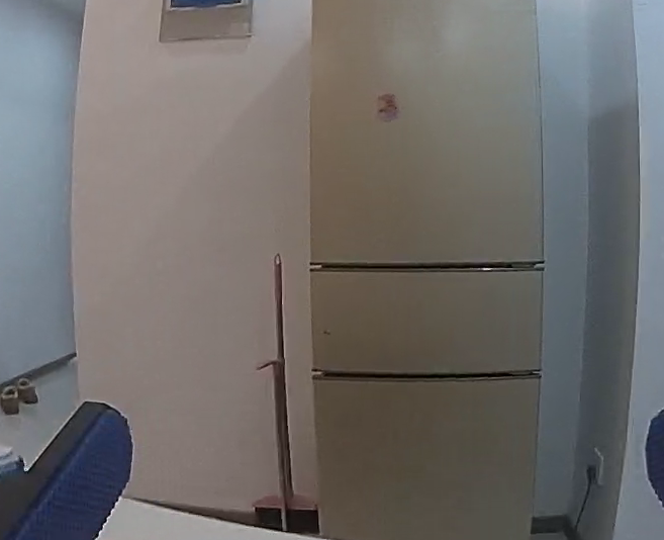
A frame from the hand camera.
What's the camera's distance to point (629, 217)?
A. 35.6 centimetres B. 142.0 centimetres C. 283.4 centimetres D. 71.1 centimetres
B
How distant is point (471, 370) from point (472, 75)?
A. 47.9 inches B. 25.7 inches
B
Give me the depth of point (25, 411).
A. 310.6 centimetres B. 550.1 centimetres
A
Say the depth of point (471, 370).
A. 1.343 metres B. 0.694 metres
A
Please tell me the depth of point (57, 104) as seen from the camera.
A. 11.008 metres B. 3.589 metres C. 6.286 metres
B
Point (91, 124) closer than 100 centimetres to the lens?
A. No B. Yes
A
